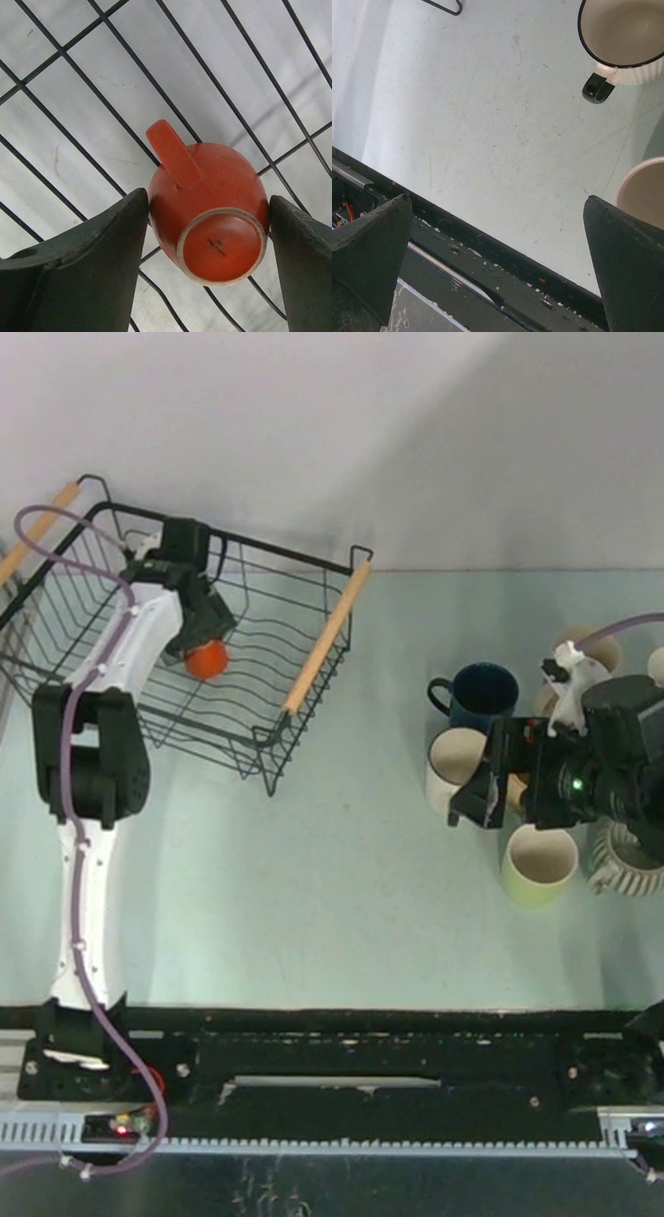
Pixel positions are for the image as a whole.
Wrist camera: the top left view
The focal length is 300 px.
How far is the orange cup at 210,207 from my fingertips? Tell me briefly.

The orange cup at 210,207 sits 34 mm from the gripper's fingertips.

